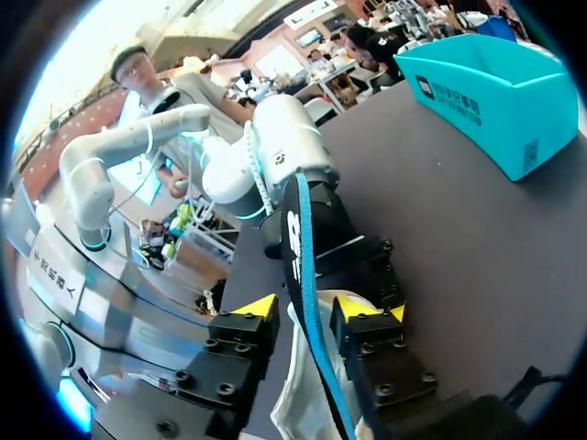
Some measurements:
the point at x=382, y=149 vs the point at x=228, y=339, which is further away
the point at x=382, y=149
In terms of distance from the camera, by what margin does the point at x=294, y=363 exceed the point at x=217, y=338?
66 millimetres
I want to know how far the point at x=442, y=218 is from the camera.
210 millimetres
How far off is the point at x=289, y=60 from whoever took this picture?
4622 millimetres
